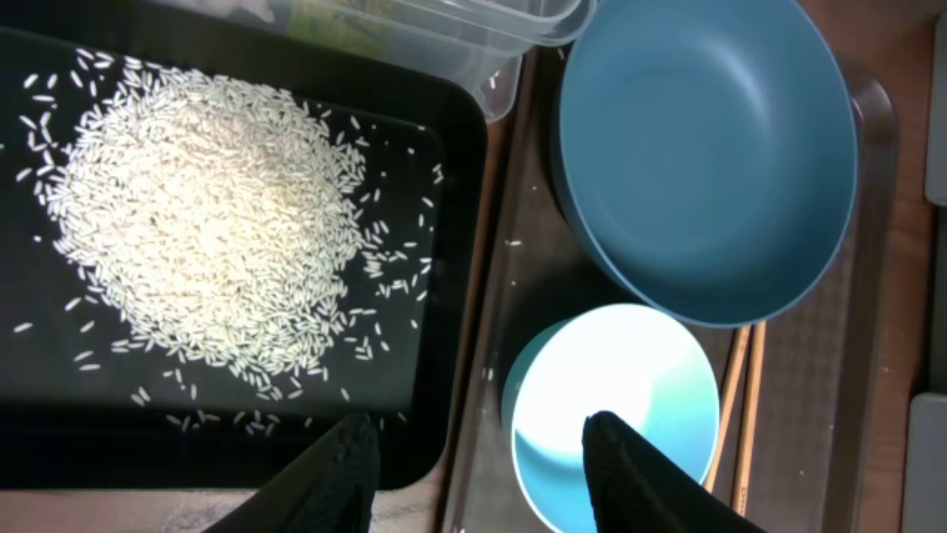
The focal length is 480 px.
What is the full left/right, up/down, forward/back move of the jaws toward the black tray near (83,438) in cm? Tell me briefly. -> Approximately 17.2 centimeters left, 8.7 centimeters down and 8.2 centimeters forward.
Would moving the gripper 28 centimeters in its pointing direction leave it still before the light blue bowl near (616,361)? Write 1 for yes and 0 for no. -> 0
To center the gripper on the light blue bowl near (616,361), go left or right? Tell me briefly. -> The light blue bowl near (616,361)? right.
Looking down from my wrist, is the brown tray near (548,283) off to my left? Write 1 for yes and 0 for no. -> 0
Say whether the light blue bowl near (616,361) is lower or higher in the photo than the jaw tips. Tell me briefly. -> In the photo, the light blue bowl near (616,361) appears higher than the jaw tips.
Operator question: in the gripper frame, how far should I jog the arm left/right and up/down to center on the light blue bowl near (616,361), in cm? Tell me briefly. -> Shift 8.3 centimeters right and 10.3 centimeters down.
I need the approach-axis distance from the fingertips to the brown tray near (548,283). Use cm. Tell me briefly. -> That'd be 17.6 centimeters.
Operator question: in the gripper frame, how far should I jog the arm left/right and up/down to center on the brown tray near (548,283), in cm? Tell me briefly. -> You'd move 4.2 centimeters right and 5.9 centimeters down.
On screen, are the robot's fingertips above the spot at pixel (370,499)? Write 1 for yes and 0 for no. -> 1.
